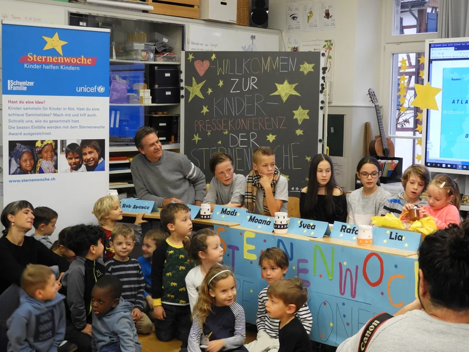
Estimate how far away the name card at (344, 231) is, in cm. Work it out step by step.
Opposite edges: (331, 229), (357, 233)
True size ≈ 14.1 cm
Size in the image = √((357 − 331)² + (233 − 229)²) = 26 px
Focal length ≈ 560 px
Depth = focal length × true size / size in the image = 560 × 14.1 / 26 = 303.7 cm
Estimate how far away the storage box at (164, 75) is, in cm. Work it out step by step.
Opposite edges: (148, 76), (179, 76)
True size ≈ 31.4 cm
Size in the image = 179 − 148 = 31 px
Depth = focal length × true size / size in the image = 560 × 31.4 / 31 = 567.2 cm
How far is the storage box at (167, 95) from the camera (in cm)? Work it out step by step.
Opposite edges: (150, 95), (180, 95)
True size ≈ 30.7 cm
Size in the image = 180 − 150 = 30 px
Depth = focal length × true size / size in the image = 560 × 30.7 / 30 = 573.1 cm
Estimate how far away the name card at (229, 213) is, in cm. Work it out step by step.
Opposite edges: (212, 211), (246, 216)
True size ≈ 21.8 cm
Size in the image = √((246 − 212)² + (216 − 211)²) = 34 px
Depth = focal length × true size / size in the image = 560 × 21.8 / 34 = 359.1 cm
